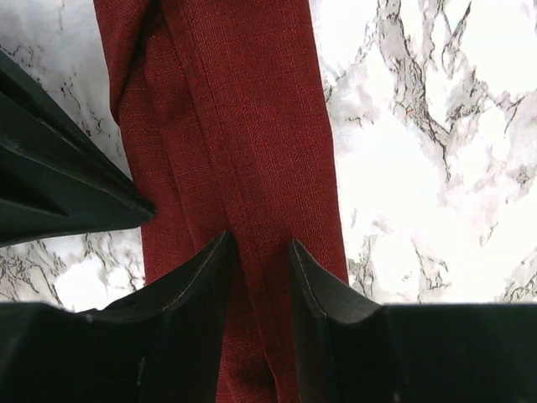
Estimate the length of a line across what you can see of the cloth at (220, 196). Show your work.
Real size: about 8.7 cm
Endpoints: (157, 207), (335, 178)
Apparent size = sqrt((335 - 157)^2 + (207 - 178)^2) = 180 px
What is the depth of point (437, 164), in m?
0.171
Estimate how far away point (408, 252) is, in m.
0.180
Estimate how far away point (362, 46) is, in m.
0.156
